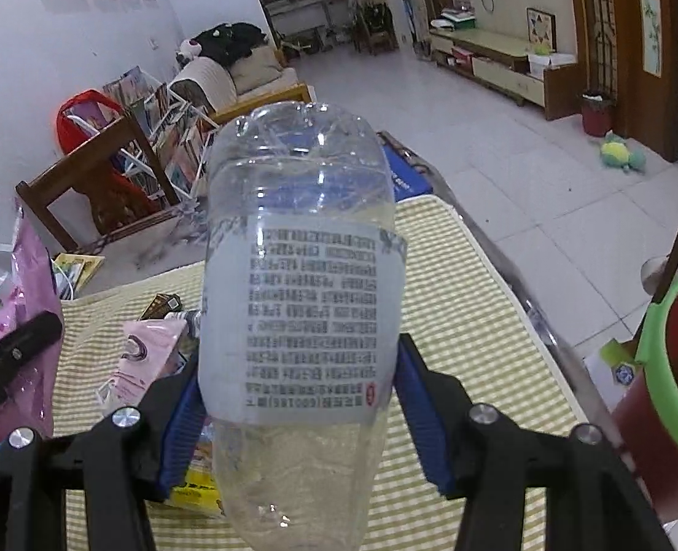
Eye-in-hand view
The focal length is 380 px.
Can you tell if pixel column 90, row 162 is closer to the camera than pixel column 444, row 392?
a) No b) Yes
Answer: a
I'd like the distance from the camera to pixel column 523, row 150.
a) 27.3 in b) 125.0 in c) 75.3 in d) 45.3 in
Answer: c
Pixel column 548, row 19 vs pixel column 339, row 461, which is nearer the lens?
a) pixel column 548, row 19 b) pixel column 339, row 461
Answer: b
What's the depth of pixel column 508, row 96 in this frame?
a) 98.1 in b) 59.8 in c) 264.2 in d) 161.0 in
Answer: a
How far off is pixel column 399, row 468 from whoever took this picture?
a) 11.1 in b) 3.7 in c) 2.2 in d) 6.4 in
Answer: a
